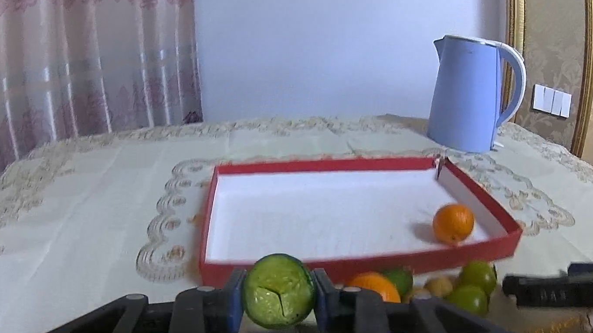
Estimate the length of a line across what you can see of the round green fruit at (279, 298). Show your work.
Actual size ≈ 3.1 cm
Opposite edges: (279, 253), (279, 329)
Apparent size = 329 - 253 = 76 px
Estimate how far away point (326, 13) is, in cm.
106.6
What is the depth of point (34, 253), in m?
0.278
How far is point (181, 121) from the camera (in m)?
1.343
